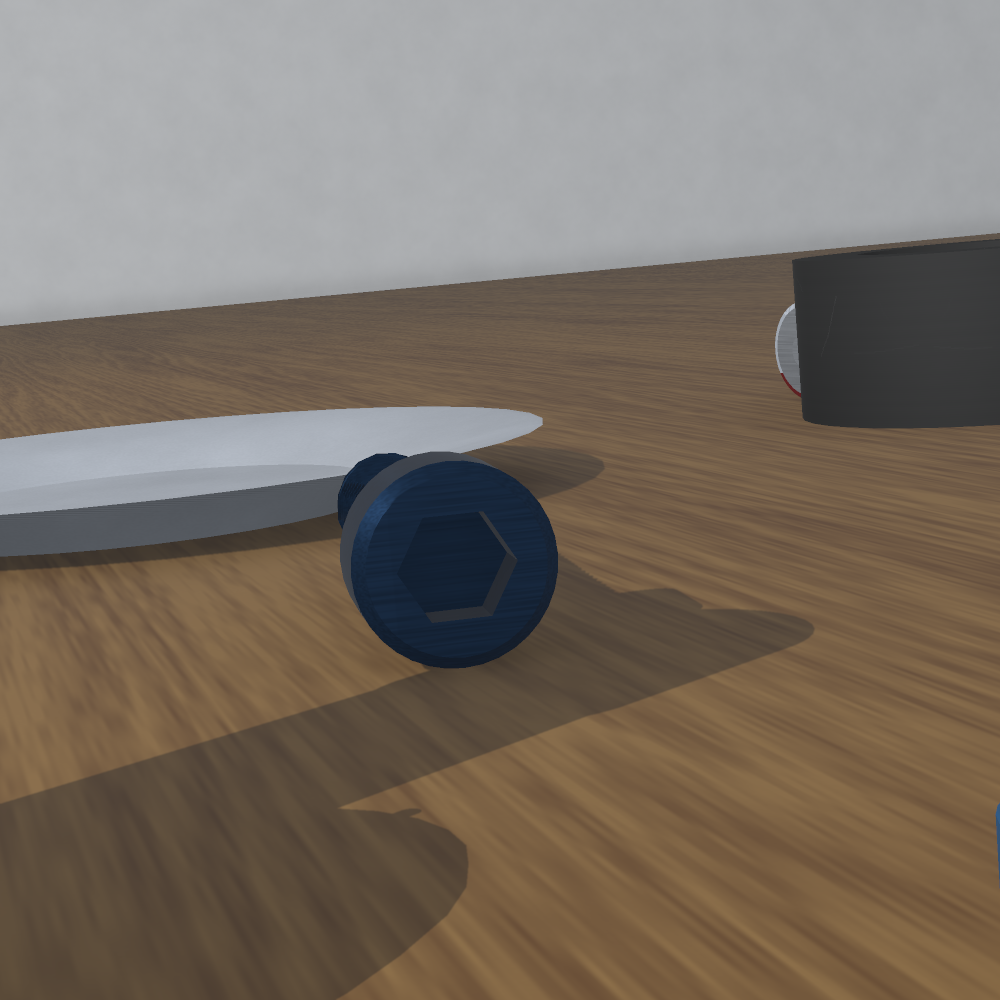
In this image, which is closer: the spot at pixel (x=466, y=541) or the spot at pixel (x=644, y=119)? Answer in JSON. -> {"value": "spot at pixel (x=466, y=541)"}
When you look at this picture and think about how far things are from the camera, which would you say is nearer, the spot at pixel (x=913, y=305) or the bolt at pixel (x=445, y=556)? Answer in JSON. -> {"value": "bolt at pixel (x=445, y=556)"}
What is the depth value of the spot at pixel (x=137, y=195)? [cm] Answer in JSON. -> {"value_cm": 280}
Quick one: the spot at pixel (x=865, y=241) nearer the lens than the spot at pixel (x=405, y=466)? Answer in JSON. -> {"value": false}
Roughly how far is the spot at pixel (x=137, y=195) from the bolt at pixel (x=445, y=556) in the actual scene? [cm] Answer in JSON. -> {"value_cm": 258}
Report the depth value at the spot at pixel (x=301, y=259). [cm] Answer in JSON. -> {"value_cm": 288}
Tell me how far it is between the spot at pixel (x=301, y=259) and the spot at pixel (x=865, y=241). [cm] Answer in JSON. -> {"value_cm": 88}
